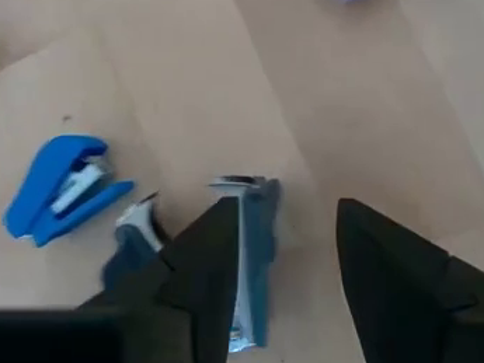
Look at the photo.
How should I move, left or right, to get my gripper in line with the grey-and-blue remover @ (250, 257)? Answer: Left
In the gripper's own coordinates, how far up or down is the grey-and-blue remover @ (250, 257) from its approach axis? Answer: Down by 2.0 cm
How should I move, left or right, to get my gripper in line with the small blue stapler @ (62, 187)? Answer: Left
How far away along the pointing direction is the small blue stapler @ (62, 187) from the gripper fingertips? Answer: 3.7 cm
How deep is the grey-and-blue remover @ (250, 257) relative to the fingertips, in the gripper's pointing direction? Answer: 1.3 cm
